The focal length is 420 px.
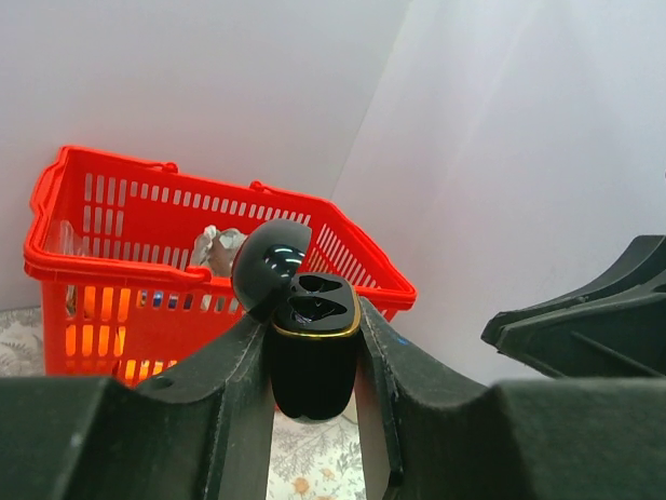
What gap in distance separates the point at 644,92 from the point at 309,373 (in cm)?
68.4

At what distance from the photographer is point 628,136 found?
59.9 centimetres

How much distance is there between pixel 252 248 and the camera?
0.10 metres

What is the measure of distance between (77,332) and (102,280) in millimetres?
79

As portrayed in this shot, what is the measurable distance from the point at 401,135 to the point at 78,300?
665mm

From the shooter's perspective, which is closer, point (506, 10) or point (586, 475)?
point (586, 475)

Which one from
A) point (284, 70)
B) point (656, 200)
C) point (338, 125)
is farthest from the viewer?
point (338, 125)

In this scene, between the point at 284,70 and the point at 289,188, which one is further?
the point at 289,188

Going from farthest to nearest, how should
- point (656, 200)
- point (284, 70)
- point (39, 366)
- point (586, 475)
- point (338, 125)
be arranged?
point (338, 125), point (284, 70), point (656, 200), point (39, 366), point (586, 475)

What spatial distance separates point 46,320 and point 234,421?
1.368 feet

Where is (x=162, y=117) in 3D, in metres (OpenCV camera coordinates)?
(-0.266, -0.207, 0.652)

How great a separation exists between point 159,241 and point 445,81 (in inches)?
23.01

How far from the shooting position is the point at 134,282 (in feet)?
1.27

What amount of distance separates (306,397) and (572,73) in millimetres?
711

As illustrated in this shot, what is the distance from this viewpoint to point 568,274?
0.66 meters

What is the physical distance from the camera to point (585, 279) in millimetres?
648

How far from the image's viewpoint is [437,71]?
799 millimetres

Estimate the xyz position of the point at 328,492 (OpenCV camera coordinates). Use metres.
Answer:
(-0.006, 0.308, 0.531)

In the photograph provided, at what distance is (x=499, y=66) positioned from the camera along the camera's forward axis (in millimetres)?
720

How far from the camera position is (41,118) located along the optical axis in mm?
543

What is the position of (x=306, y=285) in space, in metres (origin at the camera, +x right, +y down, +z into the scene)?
(-0.009, 0.011, 0.135)

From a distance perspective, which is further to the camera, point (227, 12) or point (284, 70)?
point (284, 70)

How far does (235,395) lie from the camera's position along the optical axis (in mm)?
68
